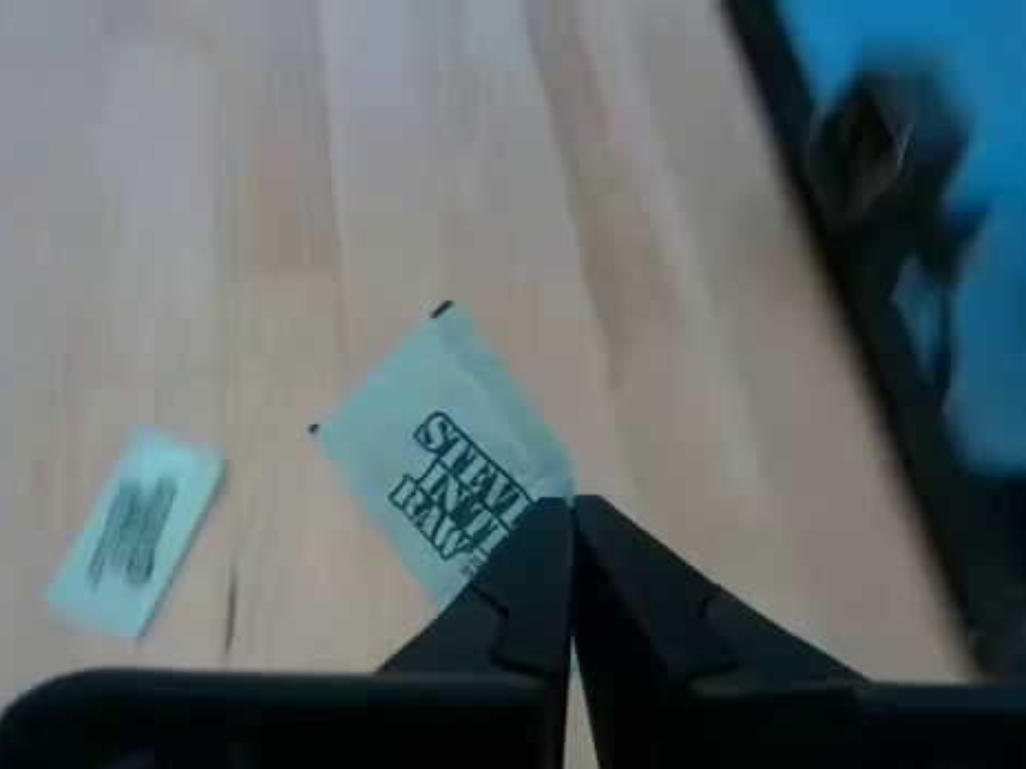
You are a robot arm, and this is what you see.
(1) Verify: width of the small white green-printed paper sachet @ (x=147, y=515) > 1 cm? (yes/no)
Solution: yes
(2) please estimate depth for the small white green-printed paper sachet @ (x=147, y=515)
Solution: Measured from the camera, the small white green-printed paper sachet @ (x=147, y=515) is 23.6 cm away.
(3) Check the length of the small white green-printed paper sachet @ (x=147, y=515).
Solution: Judging from the image, the small white green-printed paper sachet @ (x=147, y=515) is about 6.6 cm long.
